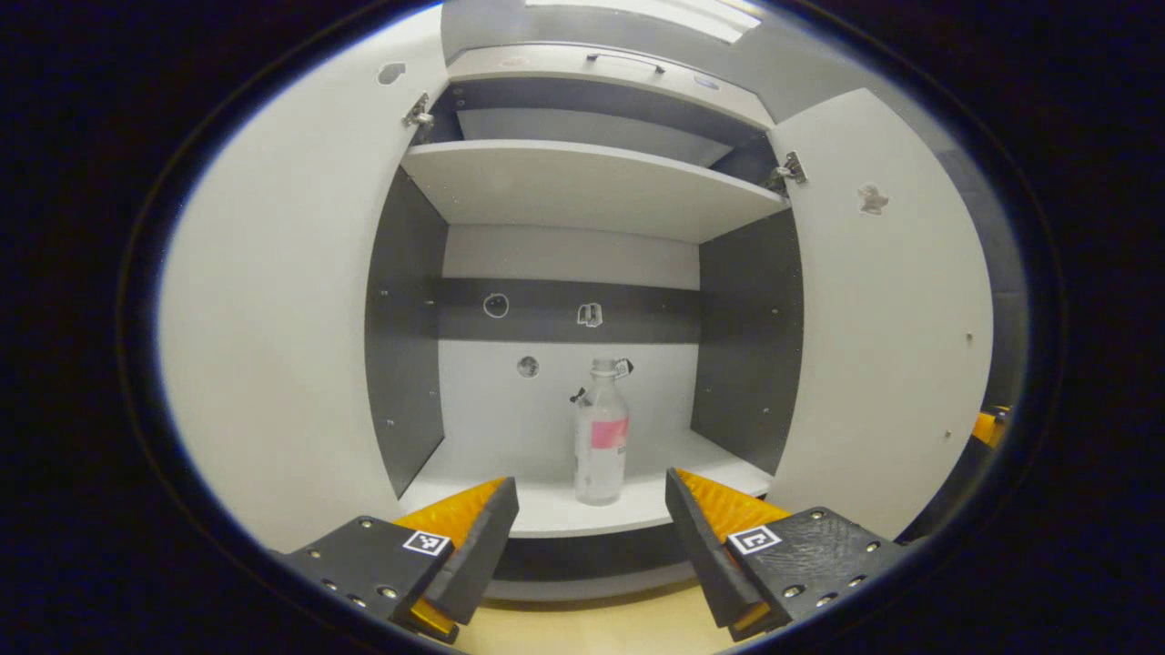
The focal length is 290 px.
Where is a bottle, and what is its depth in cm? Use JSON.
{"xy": [601, 406], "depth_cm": 30.5}
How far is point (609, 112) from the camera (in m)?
0.340
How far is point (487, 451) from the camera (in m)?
0.453
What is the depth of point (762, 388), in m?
0.379
